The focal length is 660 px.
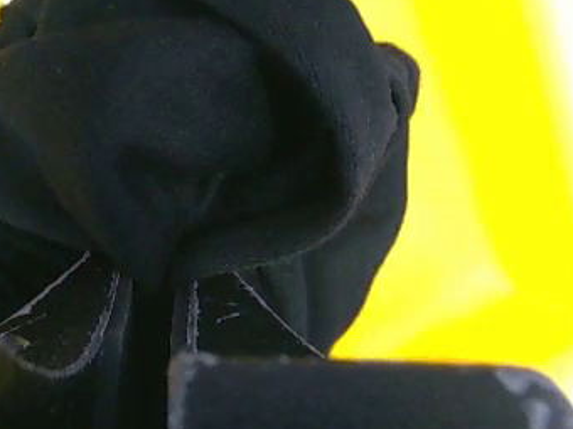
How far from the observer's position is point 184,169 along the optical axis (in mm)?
111

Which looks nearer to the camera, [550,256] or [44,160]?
[44,160]

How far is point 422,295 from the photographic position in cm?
30.2

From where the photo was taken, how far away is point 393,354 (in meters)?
0.299

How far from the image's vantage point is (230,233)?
0.369 feet

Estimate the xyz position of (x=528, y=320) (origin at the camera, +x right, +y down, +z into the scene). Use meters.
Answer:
(0.100, 0.043, 0.296)

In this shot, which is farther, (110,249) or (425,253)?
(425,253)

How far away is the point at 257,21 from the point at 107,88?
0.027 meters

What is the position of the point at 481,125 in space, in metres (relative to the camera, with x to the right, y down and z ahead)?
(0.079, -0.037, 0.281)

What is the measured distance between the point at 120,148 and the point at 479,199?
0.224 metres

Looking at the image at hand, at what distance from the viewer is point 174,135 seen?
0.353 feet

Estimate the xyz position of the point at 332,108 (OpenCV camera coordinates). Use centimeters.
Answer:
(0.7, -1.7, 10.8)

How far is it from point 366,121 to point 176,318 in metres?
0.049

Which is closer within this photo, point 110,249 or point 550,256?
point 110,249

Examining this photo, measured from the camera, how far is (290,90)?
4.33 inches

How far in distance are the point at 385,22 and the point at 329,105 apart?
0.167m

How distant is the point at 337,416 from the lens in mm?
33

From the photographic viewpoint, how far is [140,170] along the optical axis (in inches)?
4.26

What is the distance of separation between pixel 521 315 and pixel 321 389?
0.284 meters

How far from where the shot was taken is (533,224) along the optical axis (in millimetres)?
287

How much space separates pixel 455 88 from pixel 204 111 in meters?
0.192
